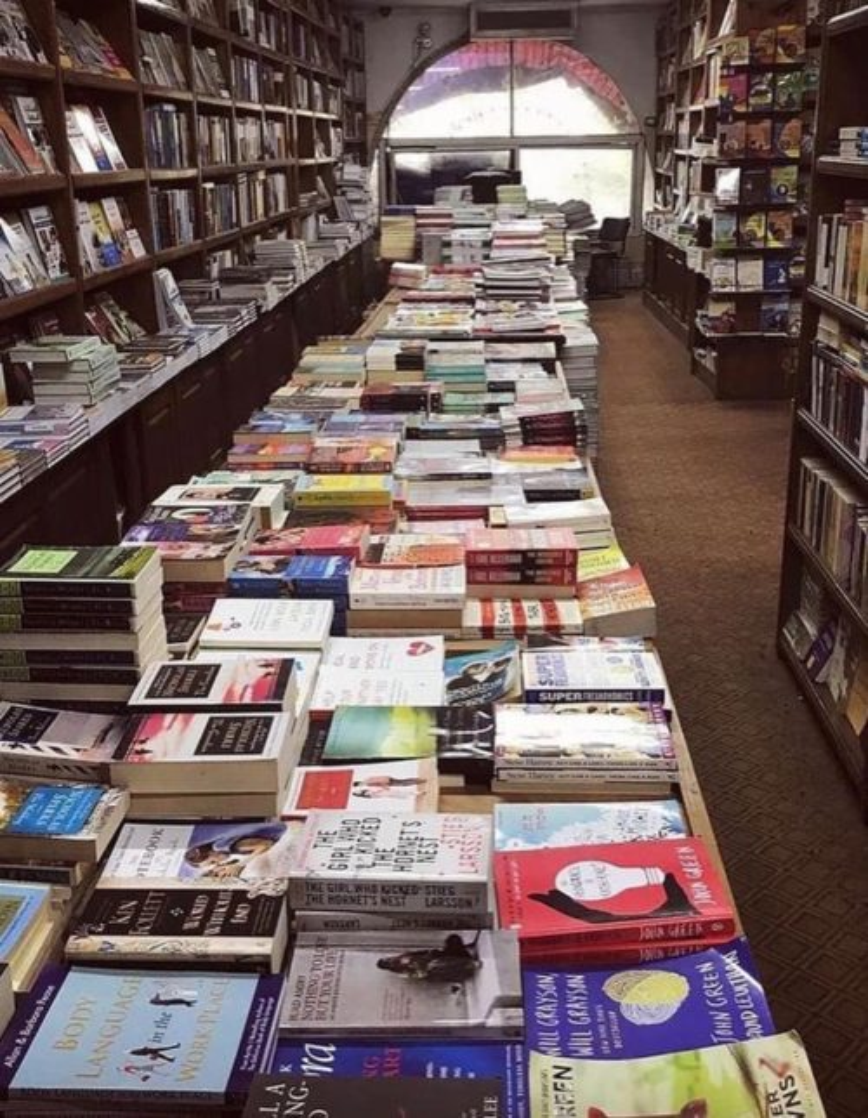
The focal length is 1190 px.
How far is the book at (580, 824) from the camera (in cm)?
167.9
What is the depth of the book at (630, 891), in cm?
148.7
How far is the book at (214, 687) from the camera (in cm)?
179.8
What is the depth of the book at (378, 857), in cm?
142.5
